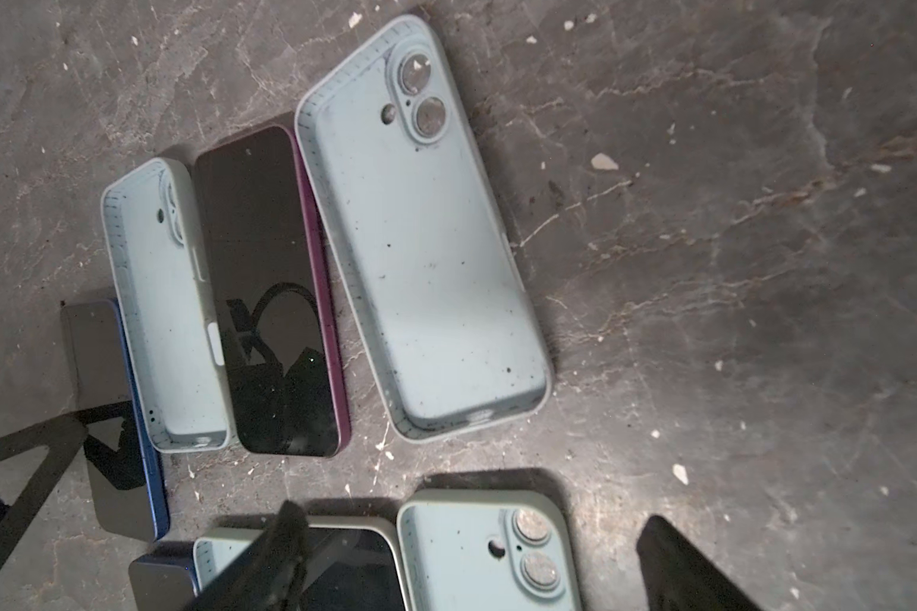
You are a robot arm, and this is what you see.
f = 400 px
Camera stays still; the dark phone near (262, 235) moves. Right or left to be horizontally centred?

Right

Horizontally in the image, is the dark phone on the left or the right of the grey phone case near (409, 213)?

Left

